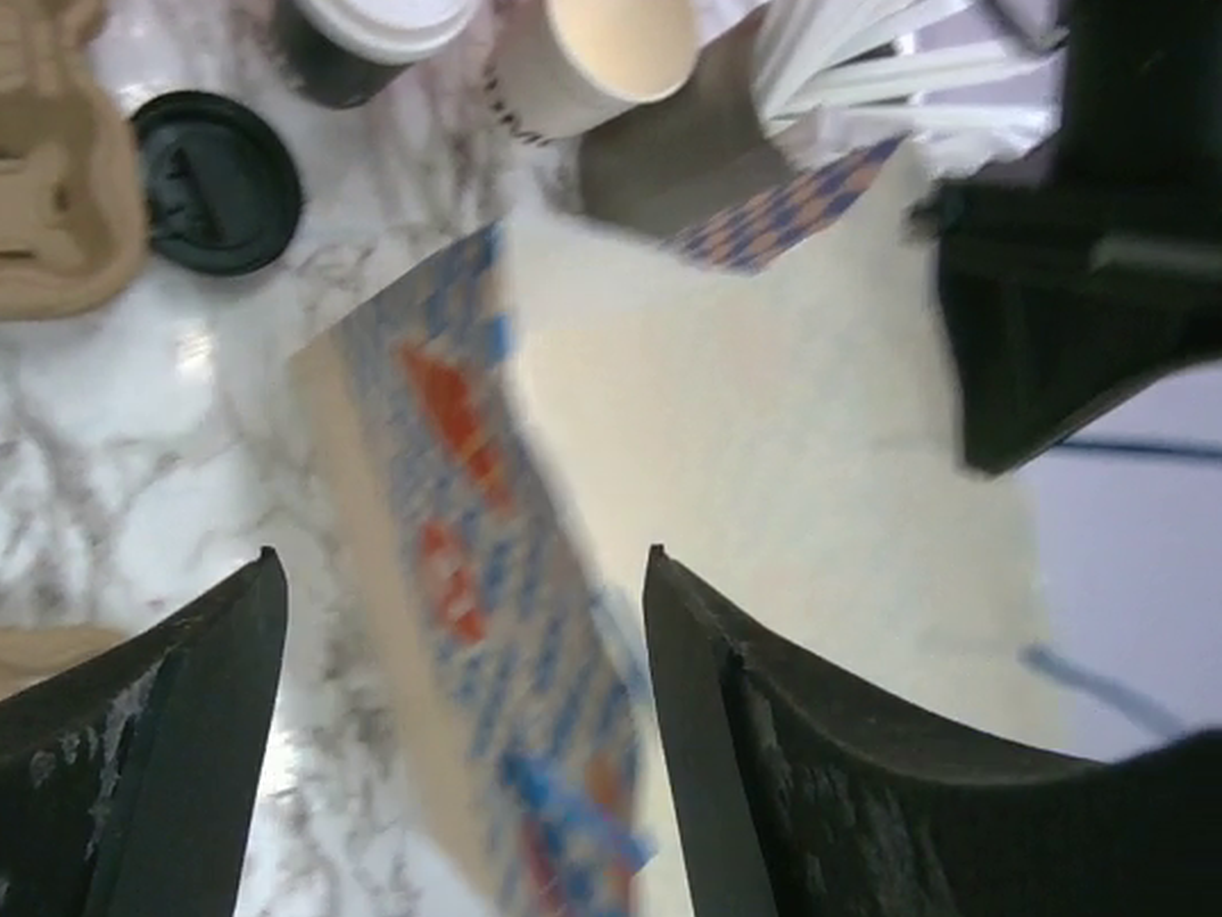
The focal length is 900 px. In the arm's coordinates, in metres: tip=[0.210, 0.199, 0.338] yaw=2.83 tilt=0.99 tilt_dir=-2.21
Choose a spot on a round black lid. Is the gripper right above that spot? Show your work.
Round black lid: at (224, 189)
Going straight down, the gripper lands at: (202, 534)
Error right in the picture ≈ 0.008 m
Error up in the picture ≈ 0.173 m
Picture right, in the arm's axes = (cos(yaw), sin(yaw)) = (cos(2.83), sin(2.83)) = (-0.952, 0.307)
Picture up, in the arm's axes = (-sin(yaw), cos(yaw)) = (-0.307, -0.952)
Move = error right · picture right + error up · picture up = 0.008 · (-0.952, 0.307) + 0.173 · (-0.307, -0.952) = (-0.061, -0.162) m
Goal = tip + move = (0.210, 0.199) + (-0.061, -0.162) = (0.149, 0.037) m
Length of the move = √((-0.061)² + (-0.162)²) = 0.173 m
Lined up (within 0.02 m)? 0.173 ≥ 0.02, so no
